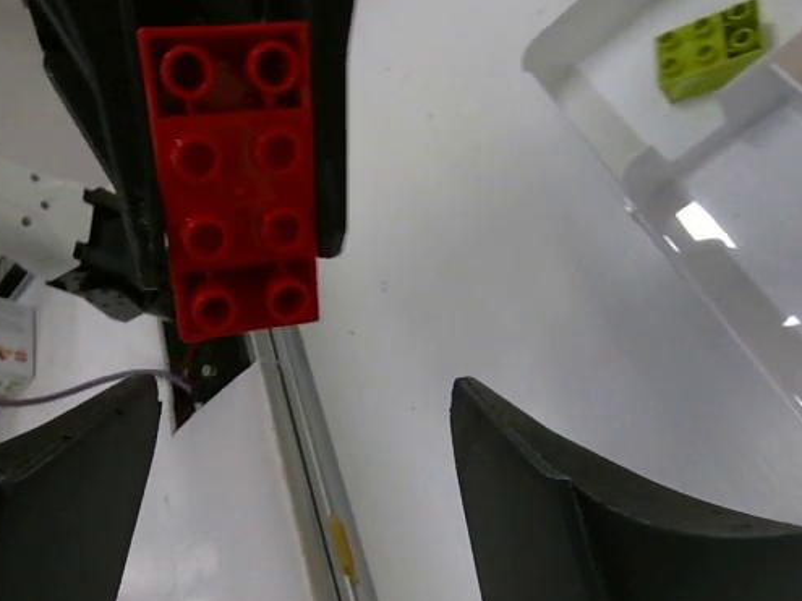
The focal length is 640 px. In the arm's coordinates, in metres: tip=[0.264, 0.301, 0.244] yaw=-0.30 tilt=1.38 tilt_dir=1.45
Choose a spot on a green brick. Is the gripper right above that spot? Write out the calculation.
Green brick: at (712, 49)
Where the gripper would land: (635, 496)
Error right in the picture ≈ 0.086 m
Error up in the picture ≈ 0.202 m
Picture right, in the arm's axes = (cos(yaw), sin(yaw)) = (cos(-0.30), sin(-0.30)) = (0.955, -0.296)
Picture up, in the arm's axes = (-sin(yaw), cos(yaw)) = (0.296, 0.955)
Move = error right × picture right + error up × picture up = 0.086 × (0.955, -0.296) + 0.202 × (0.296, 0.955) = (0.142, 0.167) m
Goal = tip + move = (0.264, 0.301) + (0.142, 0.167) = (0.406, 0.468) m
Distance to move = √(0.142² + 0.167²) = 0.219 m
Lined up (within 0.02 m)? 0.219 ≥ 0.02, so no
